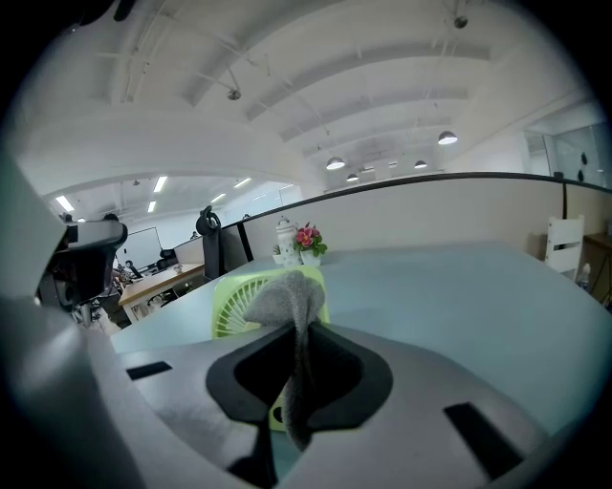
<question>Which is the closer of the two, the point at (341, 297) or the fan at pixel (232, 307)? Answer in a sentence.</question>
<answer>Of the point at (341, 297) and the fan at pixel (232, 307), nearest the camera position is the fan at pixel (232, 307).</answer>
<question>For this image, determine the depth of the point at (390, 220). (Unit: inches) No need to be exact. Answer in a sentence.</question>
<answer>From the viewpoint of this photo, the point at (390, 220) is 19 inches away.</answer>
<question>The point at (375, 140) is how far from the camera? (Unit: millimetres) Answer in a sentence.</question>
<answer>Along the camera's viewing axis, the point at (375, 140) is 4218 millimetres out.</answer>
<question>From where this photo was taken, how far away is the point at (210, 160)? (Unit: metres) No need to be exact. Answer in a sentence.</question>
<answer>From the viewpoint of this photo, the point at (210, 160) is 2.10 metres away.</answer>
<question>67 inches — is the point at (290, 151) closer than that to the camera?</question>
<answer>No.</answer>
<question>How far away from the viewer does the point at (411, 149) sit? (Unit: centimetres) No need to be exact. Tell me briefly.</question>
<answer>The point at (411, 149) is at a depth of 380 centimetres.</answer>
